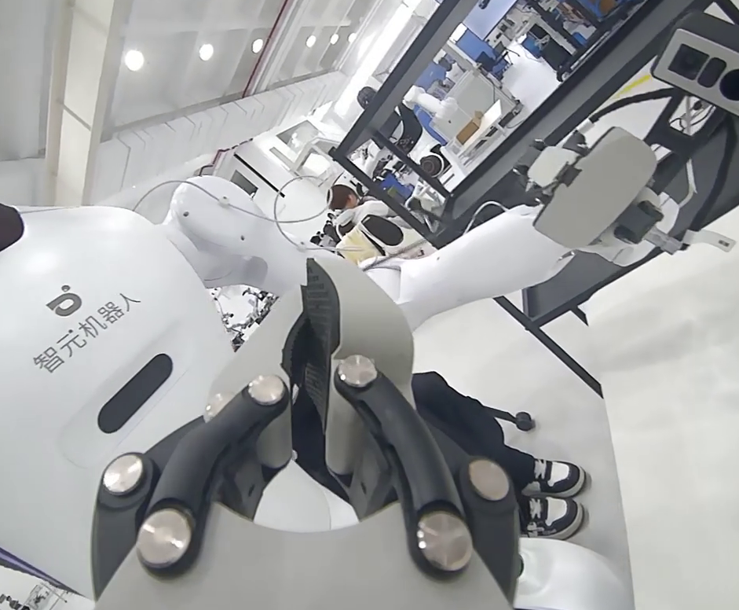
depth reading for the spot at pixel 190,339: 12.1 in.
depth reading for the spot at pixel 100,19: 85.5 in.
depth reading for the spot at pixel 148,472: 2.7 in.
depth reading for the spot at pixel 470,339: 84.7 in.
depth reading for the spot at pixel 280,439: 3.3 in.
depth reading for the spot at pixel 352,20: 199.4 in.
